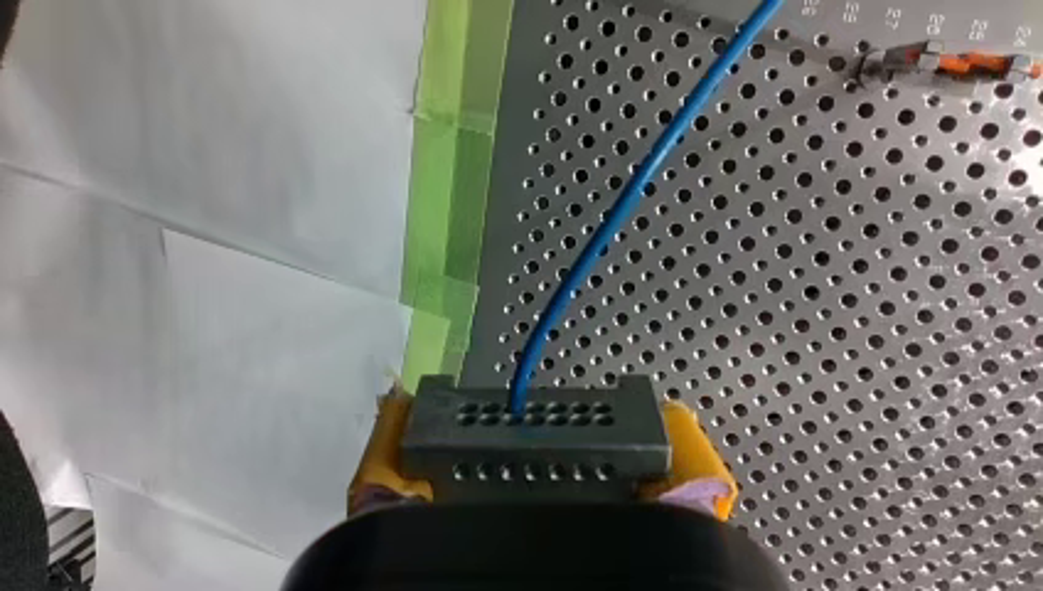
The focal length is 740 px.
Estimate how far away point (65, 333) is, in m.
0.582
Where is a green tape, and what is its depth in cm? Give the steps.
Pixel: (453, 144)
Edges: (411, 182), (485, 191)
Apparent size = sqrt((485 - 411)**2 + (191 - 182)**2) = 75 px
True size ~ 4.7 cm
Distance = focal length * true size / apparent size = 740 * 4.7 / 75 = 46.4 cm
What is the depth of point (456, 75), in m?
0.431
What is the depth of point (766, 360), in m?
0.435
